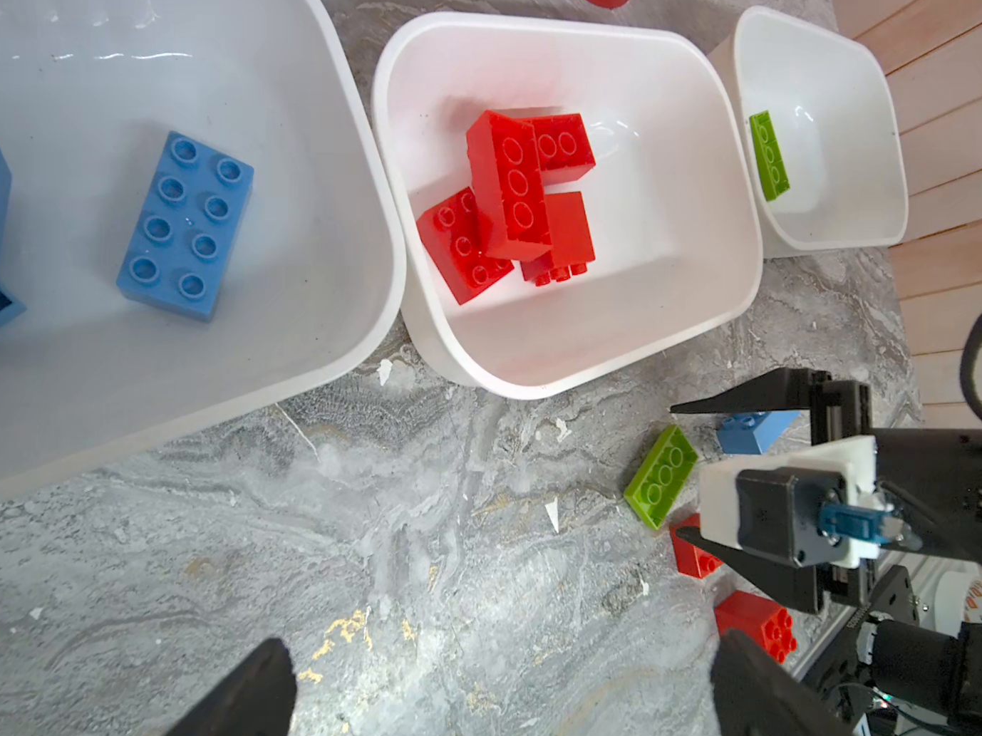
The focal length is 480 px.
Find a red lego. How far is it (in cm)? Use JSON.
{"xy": [504, 162], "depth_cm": 23.7}
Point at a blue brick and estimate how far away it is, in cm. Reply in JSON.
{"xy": [176, 259], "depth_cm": 18.7}
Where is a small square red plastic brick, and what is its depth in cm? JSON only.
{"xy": [447, 226], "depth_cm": 24.2}
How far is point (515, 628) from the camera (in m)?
0.274
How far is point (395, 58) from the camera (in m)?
0.191
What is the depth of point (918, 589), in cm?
51.8
